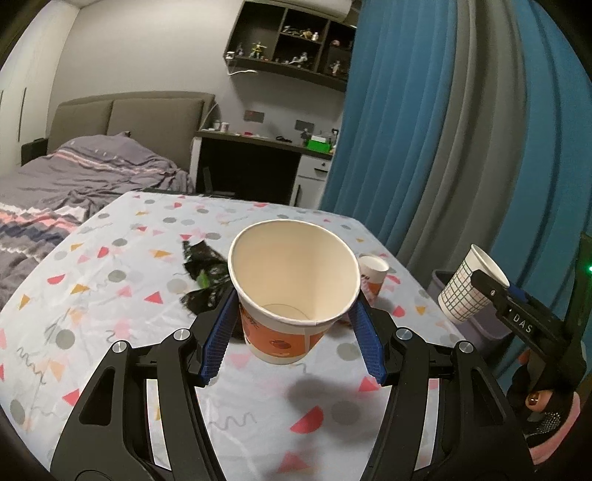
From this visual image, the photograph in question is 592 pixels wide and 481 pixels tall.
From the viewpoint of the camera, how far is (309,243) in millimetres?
139

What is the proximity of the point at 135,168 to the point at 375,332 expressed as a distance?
1577 millimetres

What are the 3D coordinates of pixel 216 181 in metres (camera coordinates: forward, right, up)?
(1.696, -0.609, 0.436)

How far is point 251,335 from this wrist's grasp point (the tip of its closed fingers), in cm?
3.5

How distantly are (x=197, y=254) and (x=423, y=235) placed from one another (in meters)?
0.624

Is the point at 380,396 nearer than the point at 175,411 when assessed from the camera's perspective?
No

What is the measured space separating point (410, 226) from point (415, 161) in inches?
9.05

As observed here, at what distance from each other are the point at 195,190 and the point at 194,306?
53.32 inches

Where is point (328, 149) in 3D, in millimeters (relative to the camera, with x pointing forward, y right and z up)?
(1705, 287, 697)

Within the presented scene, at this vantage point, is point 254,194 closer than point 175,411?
No

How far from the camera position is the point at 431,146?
59.6 cm

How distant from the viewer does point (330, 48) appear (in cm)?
136.5

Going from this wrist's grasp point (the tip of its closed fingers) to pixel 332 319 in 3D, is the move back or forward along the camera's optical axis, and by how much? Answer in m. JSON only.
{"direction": "back", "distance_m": 0.039}

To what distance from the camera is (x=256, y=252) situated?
13.3 cm

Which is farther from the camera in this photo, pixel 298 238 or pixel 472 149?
pixel 472 149

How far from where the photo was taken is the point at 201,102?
145.2cm

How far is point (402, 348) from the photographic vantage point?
6.6 cm

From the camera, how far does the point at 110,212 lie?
421 millimetres

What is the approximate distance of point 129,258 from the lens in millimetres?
308

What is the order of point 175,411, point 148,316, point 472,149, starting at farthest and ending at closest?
point 472,149, point 148,316, point 175,411

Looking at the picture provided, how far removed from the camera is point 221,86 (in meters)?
1.551

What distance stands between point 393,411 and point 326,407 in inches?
7.57

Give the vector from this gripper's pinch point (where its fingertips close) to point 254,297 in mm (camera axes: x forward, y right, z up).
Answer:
(14, -25, -6)

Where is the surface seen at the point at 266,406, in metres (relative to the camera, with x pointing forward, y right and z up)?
(0.173, -0.026, -0.166)

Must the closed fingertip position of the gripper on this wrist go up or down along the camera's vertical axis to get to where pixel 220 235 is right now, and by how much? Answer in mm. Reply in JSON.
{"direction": "up", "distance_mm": 35}

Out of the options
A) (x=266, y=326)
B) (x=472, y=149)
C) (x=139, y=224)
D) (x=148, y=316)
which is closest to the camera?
(x=266, y=326)

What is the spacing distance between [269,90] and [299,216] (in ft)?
5.150
